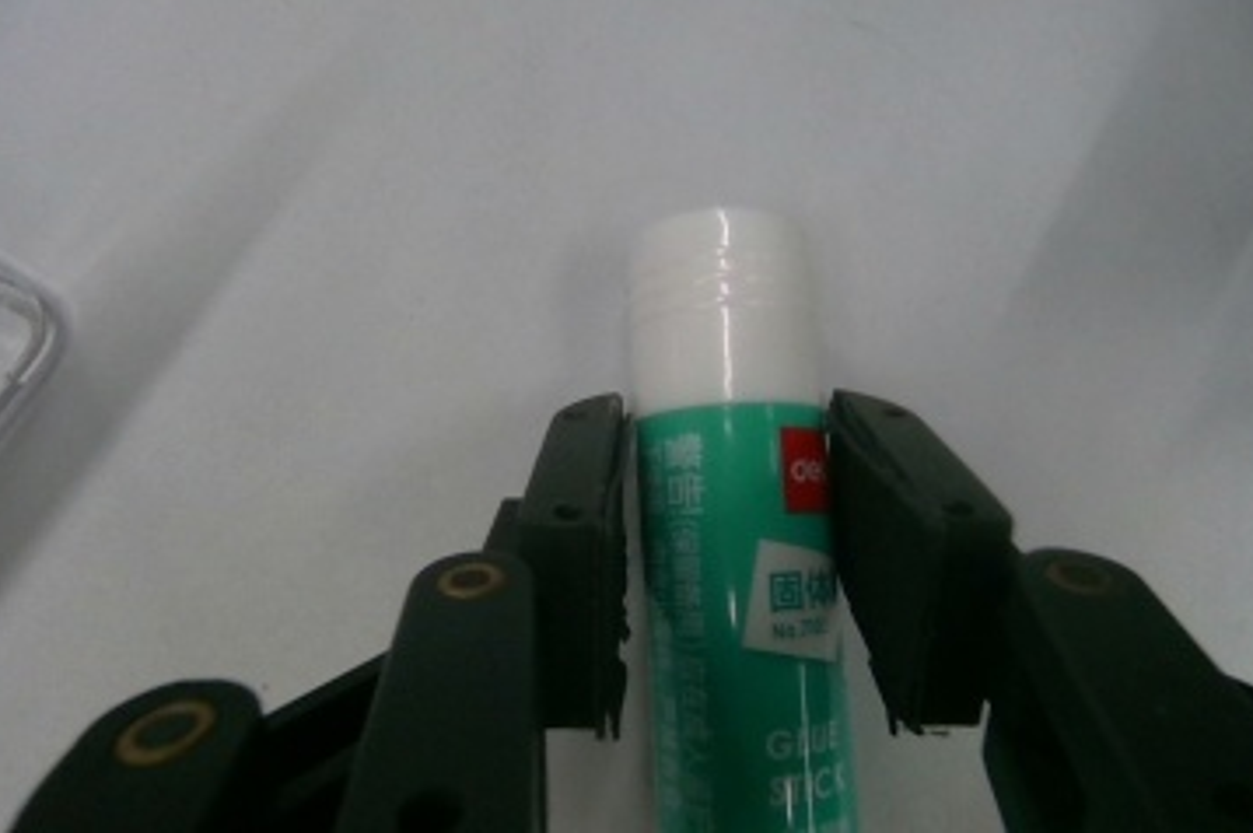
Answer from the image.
Query: What does the white cap measure across? I need it in centimetres. Digits only.
Result: 2.1
Query: Find the real distance, not the image one, between the white cap @ (722,288) and the green glue stick @ (754,754). I need it in centimetres. Digits only.
Result: 4.9
